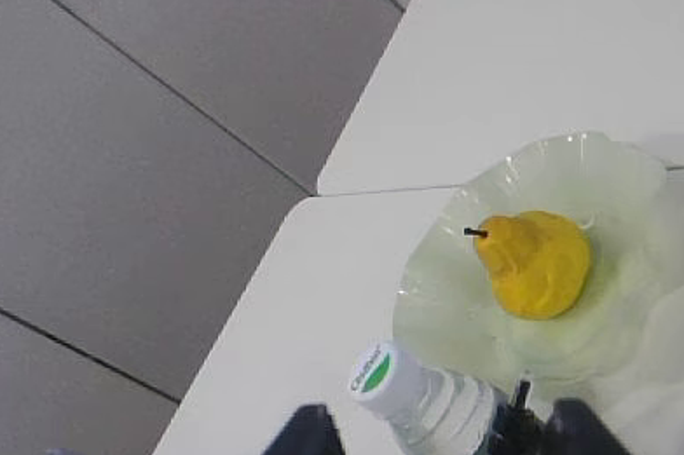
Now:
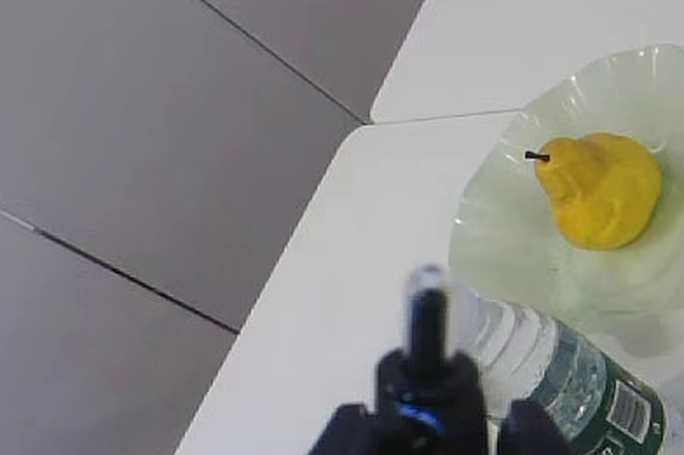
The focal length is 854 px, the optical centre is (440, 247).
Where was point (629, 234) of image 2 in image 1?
[561, 305]
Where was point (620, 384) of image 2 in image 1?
hidden
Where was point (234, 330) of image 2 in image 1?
[176, 399]
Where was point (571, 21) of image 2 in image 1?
[508, 105]
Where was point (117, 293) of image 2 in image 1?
[54, 362]
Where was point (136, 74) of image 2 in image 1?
[83, 143]
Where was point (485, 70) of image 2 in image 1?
[428, 148]
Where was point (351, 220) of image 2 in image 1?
[297, 290]
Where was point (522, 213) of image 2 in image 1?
[462, 285]
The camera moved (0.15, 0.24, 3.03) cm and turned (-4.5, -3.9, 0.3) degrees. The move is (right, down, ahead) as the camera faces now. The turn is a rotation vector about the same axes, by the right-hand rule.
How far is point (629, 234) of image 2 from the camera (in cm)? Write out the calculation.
In image 1: (561, 305)
Lens distortion: small
With the camera's turn undone = (561, 305) rotated by (4.5, 3.9, -0.3) degrees = (621, 237)
Parallax in x = 621 − 629 = -8 px, too small to triangulate
Depth ≈ 53.3 cm
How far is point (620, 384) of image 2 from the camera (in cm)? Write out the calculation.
In image 1: hidden, so can't triangulate
Depth ≈ 41.3 cm
